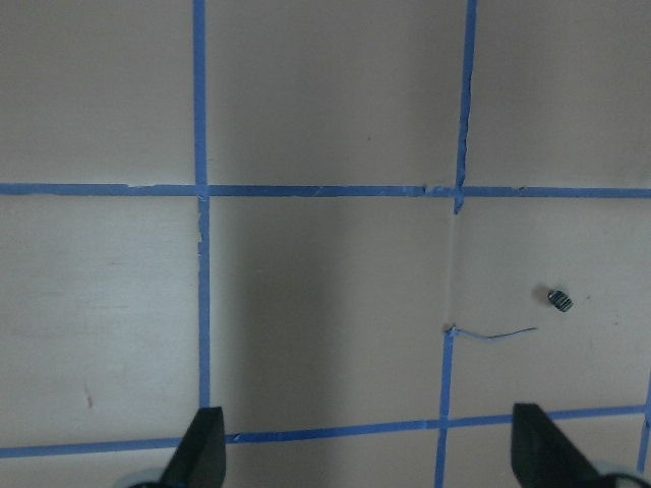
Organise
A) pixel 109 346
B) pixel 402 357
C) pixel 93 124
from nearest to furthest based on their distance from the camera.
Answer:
pixel 93 124
pixel 109 346
pixel 402 357

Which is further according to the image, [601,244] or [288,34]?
[601,244]

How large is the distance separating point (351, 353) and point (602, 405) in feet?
0.969

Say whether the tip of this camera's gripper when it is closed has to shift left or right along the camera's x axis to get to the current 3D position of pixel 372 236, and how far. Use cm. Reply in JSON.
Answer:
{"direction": "right", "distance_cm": 3.0}

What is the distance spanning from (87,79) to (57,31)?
0.044m

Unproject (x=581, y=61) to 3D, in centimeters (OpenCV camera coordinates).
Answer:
(24.6, -18.0, 45.8)

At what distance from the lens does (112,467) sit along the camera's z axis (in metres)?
0.448

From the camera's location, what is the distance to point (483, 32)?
0.439m

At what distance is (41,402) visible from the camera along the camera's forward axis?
42.9 cm

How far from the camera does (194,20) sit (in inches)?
15.77

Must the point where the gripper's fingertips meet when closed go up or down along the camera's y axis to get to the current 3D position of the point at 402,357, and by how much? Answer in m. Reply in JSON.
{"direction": "down", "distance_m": 0.055}

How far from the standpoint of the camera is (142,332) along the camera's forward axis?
434 millimetres

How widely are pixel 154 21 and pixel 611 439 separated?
63.4 cm

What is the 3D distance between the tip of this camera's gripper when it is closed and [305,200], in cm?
29.6

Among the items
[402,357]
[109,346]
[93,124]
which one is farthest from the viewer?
[402,357]

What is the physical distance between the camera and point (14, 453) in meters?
0.432

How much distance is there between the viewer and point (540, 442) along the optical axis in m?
0.124

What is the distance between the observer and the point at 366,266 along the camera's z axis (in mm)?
456

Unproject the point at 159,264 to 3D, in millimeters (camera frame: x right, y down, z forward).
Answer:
(-153, 17, 427)

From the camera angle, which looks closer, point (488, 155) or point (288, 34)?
point (288, 34)

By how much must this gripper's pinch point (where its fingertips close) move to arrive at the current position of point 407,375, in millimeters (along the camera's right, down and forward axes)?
(68, 75, 320)

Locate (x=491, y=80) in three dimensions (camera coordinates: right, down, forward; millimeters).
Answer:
(155, -157, 447)

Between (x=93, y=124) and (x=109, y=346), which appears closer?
(x=93, y=124)

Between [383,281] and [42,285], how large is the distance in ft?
1.015

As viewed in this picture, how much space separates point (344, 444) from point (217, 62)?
0.386 meters

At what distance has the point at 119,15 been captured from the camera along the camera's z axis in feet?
1.284

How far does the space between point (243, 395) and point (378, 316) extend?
15.2 cm
